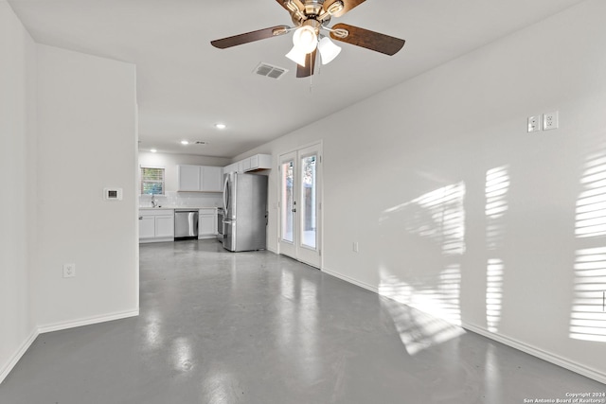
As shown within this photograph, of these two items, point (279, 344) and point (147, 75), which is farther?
point (147, 75)

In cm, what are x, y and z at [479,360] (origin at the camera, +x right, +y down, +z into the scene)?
(124, 111, 204)

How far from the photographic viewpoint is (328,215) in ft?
14.5

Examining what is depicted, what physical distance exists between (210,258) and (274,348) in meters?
3.59

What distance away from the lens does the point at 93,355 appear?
2.09 m

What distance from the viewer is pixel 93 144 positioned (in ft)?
8.59

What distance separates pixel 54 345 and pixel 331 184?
3.43m

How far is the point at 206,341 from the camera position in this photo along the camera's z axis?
2.32 m

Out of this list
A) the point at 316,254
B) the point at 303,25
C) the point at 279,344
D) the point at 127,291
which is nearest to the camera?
the point at 303,25

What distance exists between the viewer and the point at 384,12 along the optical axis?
201cm

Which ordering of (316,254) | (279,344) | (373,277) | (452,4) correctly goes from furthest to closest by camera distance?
(316,254) > (373,277) > (279,344) > (452,4)

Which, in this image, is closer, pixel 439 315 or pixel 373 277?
pixel 439 315

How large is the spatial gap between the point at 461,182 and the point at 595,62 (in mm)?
1124

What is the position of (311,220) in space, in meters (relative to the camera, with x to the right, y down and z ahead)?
(0.14, 0.33, 5.03)

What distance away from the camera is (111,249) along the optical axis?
2.69 m

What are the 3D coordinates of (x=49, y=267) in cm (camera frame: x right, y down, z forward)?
(-213, 55, 245)

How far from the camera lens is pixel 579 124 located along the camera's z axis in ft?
6.30

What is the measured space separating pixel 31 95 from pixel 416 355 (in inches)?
141

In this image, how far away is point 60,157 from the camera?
98.3 inches

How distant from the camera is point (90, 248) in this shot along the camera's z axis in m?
2.60

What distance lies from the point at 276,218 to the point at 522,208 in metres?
4.43

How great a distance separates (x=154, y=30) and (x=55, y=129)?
3.98 feet

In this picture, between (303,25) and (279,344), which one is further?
(279,344)
